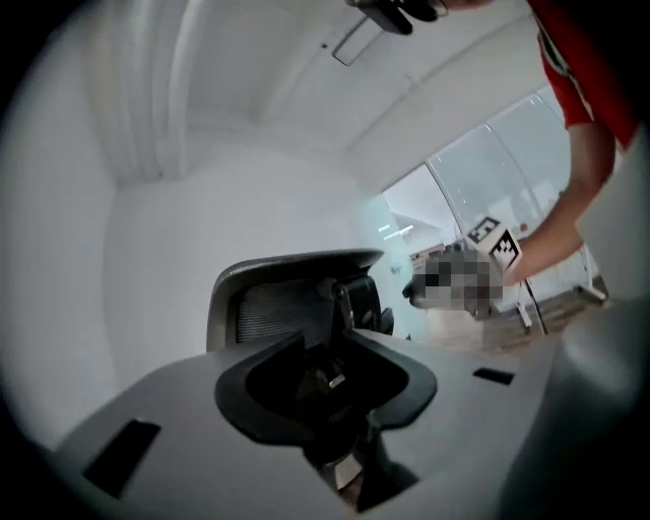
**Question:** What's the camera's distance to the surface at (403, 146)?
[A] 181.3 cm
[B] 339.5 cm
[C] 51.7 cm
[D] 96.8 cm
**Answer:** [A] 181.3 cm

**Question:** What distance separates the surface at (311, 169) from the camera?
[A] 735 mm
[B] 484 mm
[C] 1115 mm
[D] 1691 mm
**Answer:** [D] 1691 mm

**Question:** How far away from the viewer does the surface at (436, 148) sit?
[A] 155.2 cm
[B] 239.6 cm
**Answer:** [A] 155.2 cm

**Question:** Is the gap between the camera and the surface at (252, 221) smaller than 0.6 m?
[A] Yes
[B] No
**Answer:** [B] No

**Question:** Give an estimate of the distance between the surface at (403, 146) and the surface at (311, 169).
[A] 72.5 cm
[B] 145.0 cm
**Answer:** [B] 145.0 cm

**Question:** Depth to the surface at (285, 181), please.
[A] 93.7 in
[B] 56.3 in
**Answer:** [B] 56.3 in

